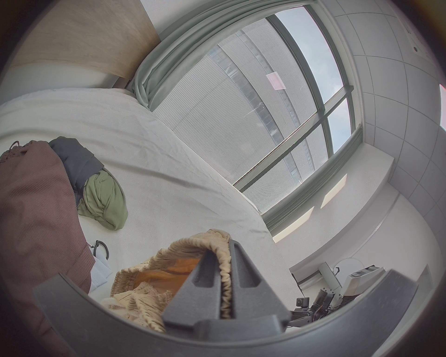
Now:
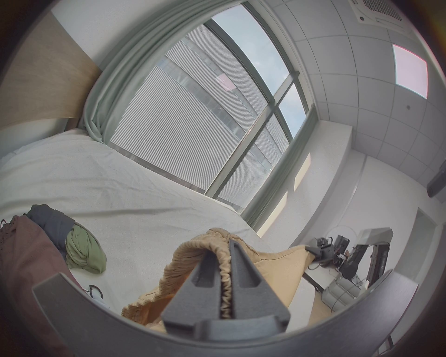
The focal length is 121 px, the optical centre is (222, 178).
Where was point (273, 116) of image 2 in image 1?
[319, 125]
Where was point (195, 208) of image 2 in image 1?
[223, 195]
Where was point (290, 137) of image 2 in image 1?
[331, 152]
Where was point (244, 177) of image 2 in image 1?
[275, 179]
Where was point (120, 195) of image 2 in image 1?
[157, 159]
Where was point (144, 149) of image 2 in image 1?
[186, 126]
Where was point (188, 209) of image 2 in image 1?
[217, 194]
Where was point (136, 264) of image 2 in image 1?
[157, 230]
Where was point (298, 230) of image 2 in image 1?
[312, 249]
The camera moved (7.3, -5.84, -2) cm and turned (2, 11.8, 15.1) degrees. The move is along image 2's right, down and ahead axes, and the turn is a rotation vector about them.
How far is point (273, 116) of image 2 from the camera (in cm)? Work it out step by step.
Match in image 1: (319, 125)
Lens distortion: too large to triangulate
Depth by eye ≈ 166.3 cm
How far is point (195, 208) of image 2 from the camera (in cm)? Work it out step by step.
Match in image 1: (223, 195)
Lens distortion: small
Without the rotation = (223, 195) rotated by (-2, -11.8, -15.1) degrees = (203, 202)
Shift in x = 203 - 195 = 8 px, too small to triangulate
Depth by eye ≈ 92.7 cm
